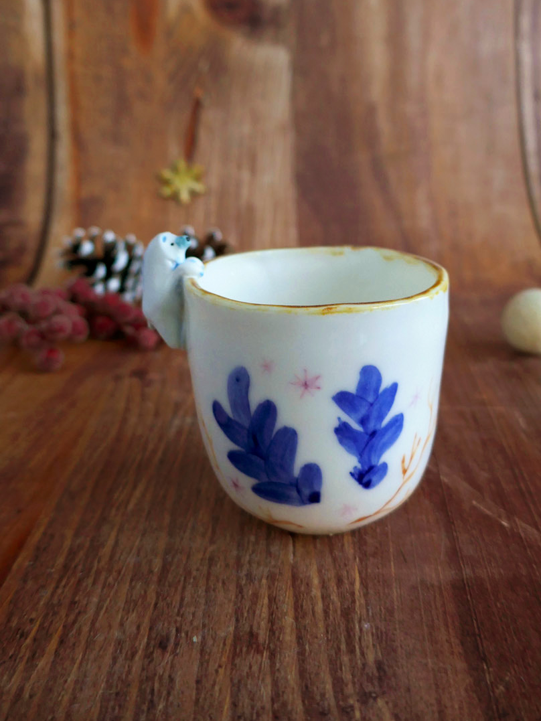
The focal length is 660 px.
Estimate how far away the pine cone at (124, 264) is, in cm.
42.1
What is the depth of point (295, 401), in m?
0.162
